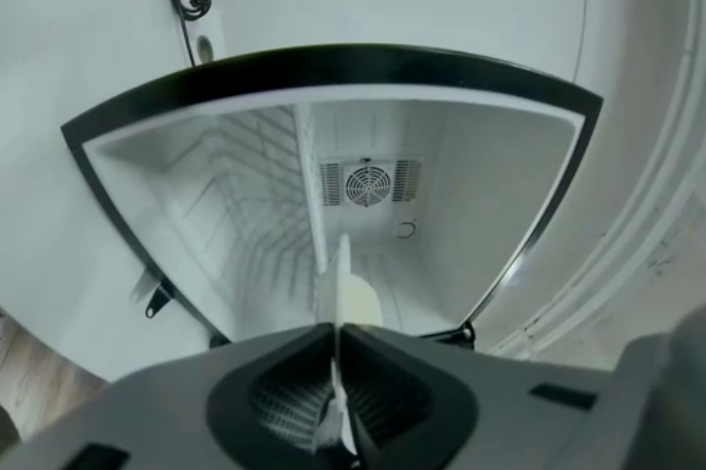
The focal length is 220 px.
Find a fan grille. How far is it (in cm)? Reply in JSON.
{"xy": [370, 184], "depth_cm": 37.6}
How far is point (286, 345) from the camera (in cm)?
8.0
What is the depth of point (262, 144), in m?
0.327
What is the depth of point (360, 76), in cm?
10.5
